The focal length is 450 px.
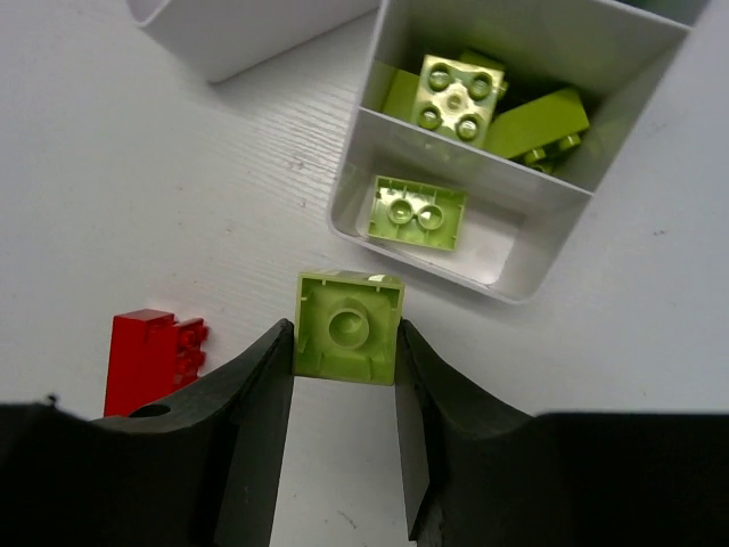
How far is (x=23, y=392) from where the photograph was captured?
0.289m

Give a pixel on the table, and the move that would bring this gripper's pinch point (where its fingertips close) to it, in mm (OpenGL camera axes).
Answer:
(137, 172), offset (-133, 82, -122)

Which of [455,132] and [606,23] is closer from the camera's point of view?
[606,23]

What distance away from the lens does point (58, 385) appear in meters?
0.286

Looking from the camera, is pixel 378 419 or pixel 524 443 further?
pixel 378 419

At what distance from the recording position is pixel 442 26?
7.17 inches

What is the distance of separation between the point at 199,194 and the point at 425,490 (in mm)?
239

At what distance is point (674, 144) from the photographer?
24.0 cm

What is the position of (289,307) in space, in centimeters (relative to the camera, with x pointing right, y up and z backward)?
(-4.5, -1.6, -26.7)

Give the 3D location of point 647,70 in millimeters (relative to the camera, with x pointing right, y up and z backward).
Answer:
(98, 73, -153)

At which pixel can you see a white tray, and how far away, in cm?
[433, 266], 23.7 cm

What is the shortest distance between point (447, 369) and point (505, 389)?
0.173m

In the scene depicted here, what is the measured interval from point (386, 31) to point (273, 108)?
0.119 metres

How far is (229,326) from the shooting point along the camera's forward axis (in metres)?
0.271

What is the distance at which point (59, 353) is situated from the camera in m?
0.284

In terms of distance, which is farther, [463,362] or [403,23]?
[463,362]

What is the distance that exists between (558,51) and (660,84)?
0.140 ft

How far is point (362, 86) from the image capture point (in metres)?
0.162

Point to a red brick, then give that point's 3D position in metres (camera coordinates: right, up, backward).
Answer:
[155,356], at (-0.115, -0.042, -0.244)

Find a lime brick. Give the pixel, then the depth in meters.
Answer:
(346, 324), 0.140 meters

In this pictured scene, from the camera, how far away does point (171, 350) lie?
24.3 cm
